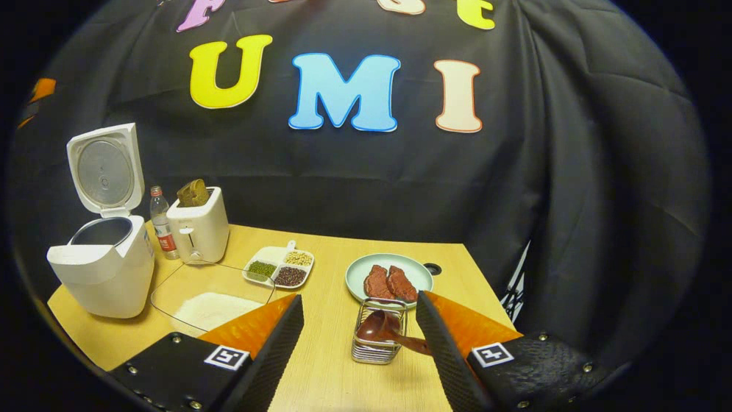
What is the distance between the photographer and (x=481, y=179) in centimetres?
72.3

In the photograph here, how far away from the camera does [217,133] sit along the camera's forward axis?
0.64 m

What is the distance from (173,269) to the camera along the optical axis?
16.72 inches

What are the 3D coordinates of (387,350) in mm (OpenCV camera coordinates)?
(32, 231, 272)

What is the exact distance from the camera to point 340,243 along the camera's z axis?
26.19 inches

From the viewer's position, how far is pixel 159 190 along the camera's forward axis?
40.3cm

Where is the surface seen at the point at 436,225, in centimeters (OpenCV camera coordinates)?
(24.3, 7.7, 78.3)

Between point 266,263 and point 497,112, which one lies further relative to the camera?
point 497,112

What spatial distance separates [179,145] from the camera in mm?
617

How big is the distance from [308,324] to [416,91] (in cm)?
74.9

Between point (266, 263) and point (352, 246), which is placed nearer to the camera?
point (266, 263)

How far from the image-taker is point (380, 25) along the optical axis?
0.56m

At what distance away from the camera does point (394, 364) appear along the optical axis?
296 mm

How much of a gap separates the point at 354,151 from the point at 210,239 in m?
0.50

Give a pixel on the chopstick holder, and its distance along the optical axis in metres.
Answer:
(377, 349), 0.274 metres

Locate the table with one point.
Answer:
(327,385)

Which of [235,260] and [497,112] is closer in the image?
[235,260]

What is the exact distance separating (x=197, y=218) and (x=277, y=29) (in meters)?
0.71

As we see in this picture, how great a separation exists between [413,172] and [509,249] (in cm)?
47.0
